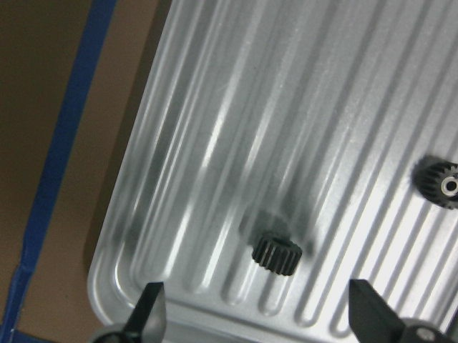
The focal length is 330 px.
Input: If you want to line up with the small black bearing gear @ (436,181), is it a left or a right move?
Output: Right, judging by the image.
